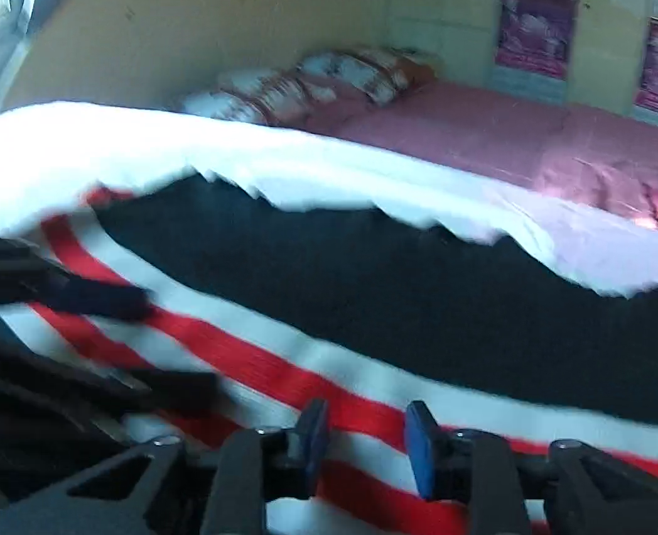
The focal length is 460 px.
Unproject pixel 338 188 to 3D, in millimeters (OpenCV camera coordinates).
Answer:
(7, -57, 338)

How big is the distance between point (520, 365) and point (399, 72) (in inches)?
63.79

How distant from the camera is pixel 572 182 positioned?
0.910 meters

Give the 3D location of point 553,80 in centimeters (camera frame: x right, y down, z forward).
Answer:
(110.6, -96.8, 203.4)

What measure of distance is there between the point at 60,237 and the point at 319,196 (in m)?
0.177

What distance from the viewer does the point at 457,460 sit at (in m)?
0.087

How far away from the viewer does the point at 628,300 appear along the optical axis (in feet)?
0.667

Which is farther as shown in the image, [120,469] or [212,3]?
[212,3]

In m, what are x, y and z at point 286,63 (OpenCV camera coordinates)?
(-0.171, -0.779, 1.671)

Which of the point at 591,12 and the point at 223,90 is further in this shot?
the point at 591,12

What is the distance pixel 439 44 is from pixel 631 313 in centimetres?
241.0

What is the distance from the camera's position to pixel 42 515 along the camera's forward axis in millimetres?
56

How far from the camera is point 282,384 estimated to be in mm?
171

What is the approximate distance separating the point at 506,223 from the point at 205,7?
1320 mm

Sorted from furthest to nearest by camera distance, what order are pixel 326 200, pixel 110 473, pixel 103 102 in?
pixel 103 102 → pixel 326 200 → pixel 110 473

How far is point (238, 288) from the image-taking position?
0.736ft

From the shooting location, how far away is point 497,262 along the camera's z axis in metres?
0.245

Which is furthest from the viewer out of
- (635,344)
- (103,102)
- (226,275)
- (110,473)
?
(103,102)

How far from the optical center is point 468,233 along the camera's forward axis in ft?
0.938

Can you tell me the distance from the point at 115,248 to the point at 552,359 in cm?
23.9

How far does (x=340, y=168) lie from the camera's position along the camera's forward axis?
369 millimetres

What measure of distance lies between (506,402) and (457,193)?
0.203 metres

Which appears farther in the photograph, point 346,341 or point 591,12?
point 591,12
